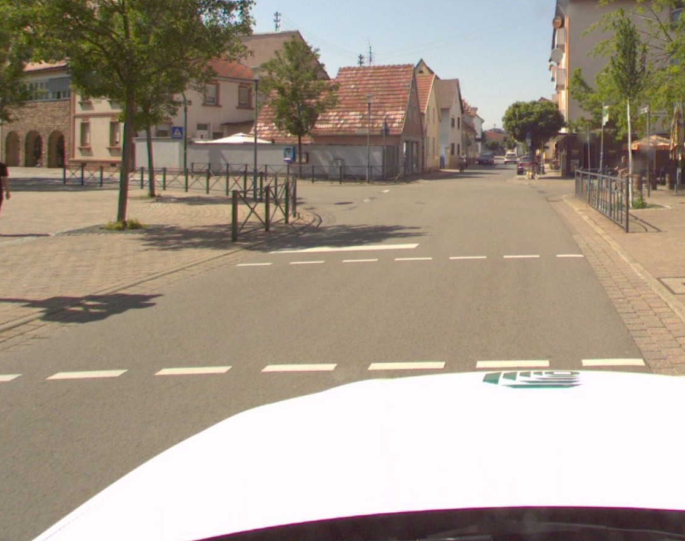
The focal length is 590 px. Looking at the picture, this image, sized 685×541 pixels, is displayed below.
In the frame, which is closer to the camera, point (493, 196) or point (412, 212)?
point (412, 212)

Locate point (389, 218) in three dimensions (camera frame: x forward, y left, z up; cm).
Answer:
(1518, -121, 123)

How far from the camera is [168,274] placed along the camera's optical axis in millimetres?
8966

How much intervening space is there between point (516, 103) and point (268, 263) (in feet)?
102

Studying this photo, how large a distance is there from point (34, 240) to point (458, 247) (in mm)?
7723

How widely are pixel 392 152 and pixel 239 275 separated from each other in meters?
28.5

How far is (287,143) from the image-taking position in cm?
4208

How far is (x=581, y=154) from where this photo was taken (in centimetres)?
3683

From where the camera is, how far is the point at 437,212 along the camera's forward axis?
52.4ft

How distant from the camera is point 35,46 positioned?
1373 centimetres

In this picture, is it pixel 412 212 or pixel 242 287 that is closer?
pixel 242 287

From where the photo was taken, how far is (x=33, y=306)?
7481 millimetres

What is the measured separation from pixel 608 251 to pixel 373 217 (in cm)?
850

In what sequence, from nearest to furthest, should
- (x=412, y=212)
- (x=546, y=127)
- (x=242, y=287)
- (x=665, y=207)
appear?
(x=242, y=287) → (x=665, y=207) → (x=412, y=212) → (x=546, y=127)

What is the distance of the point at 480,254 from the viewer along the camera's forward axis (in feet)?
28.2

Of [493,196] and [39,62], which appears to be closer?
[39,62]

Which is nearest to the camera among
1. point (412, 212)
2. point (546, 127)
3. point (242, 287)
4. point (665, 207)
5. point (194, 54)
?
point (242, 287)

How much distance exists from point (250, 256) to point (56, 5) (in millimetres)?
5790

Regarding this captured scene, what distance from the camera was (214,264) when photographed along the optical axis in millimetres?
9558

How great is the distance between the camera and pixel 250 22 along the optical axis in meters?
14.1

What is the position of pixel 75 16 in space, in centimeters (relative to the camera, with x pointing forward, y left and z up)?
(1195, 465, 459)

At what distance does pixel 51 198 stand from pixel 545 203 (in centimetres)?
1687

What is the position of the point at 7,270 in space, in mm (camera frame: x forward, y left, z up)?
(9734, 4201, 137)
